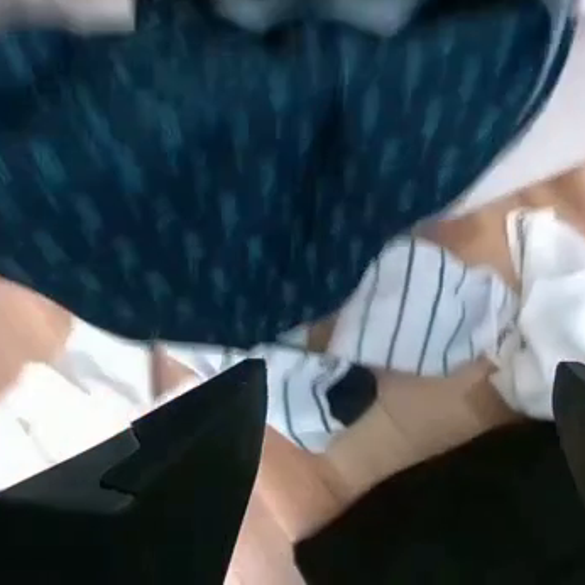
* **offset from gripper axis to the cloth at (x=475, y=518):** 4 cm right / 14 cm down
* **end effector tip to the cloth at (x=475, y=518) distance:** 18 cm
